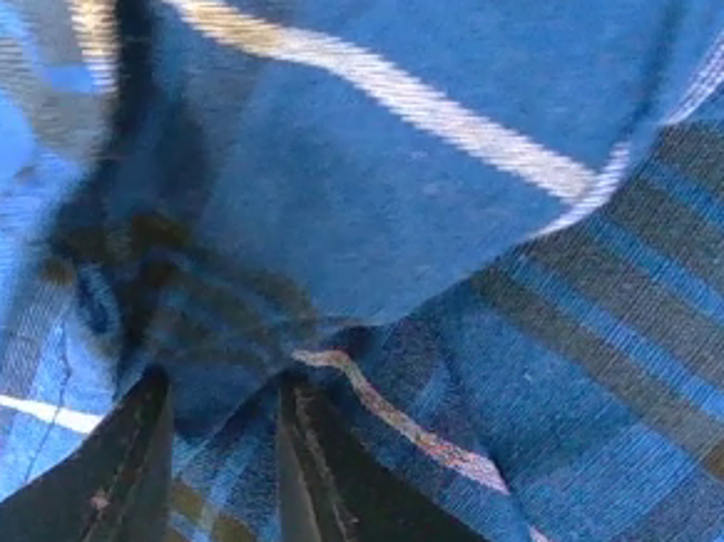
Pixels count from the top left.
the spot at (697, 36) camera distance:
8.4 cm
far object the spot at (511, 520) vs the spot at (217, 31):
the spot at (511, 520)
closest to lens, the spot at (282, 249) or the spot at (583, 58):
the spot at (583, 58)
distance camera to the spot at (277, 155):
9.6 cm
the spot at (478, 48) depth (from camera):
8.6 cm
distance between the spot at (697, 36) and the spot at (282, 249):
4.5 cm
est. distance the spot at (583, 58) to the spot at (217, 31):
3.2 cm
